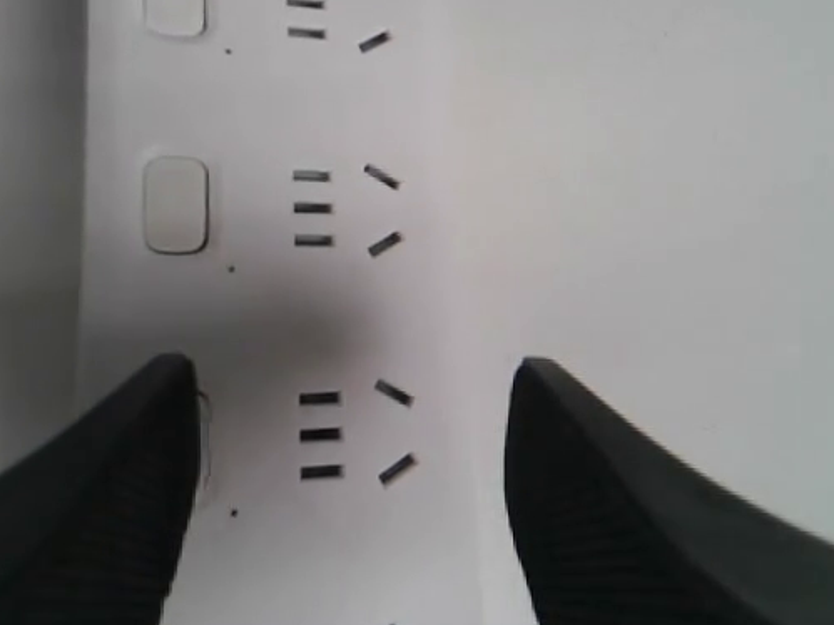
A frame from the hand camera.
The strip at pixel column 406, row 462: how far above or below the gripper axis, as the wrist camera sees it? No need to be exact.
=> down: 0.02 m
How far does the strip at pixel column 406, row 462 sit to either side of the jaws? No need to be exact.
=> right: 0.01 m
